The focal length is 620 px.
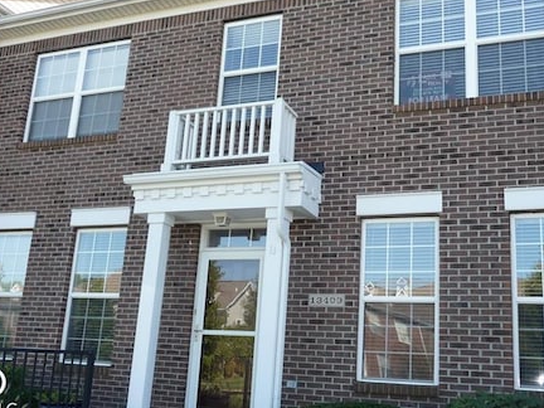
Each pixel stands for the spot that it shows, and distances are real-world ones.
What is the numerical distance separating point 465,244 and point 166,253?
3.82 m

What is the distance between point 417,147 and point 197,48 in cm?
389

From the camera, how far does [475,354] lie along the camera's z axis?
687 centimetres

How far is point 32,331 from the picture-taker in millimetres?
9446

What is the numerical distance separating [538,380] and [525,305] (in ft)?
2.71

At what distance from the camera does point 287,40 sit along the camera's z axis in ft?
29.6

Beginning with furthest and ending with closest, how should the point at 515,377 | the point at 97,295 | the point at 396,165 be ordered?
the point at 97,295
the point at 396,165
the point at 515,377

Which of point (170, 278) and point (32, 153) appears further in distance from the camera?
point (32, 153)

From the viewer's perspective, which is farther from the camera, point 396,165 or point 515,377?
point 396,165

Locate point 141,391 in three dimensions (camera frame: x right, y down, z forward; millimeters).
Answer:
(-1590, 2288, 7695)

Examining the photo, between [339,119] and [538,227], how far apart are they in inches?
114

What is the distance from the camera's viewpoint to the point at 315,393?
748 cm

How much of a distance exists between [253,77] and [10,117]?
4505 millimetres

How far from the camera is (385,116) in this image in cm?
809

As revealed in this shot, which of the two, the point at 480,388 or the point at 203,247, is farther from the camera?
the point at 203,247

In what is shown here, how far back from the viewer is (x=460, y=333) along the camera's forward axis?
699 centimetres

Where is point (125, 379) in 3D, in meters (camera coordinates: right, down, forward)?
(-1.98, 2.38, 8.54)

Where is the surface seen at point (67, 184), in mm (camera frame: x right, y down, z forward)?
(-3174, -302, 9881)

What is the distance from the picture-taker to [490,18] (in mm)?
7944

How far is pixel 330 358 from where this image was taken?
7.53 meters

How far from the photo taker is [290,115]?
8.29m

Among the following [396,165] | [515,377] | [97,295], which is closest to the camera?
[515,377]

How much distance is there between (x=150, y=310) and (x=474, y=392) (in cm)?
402
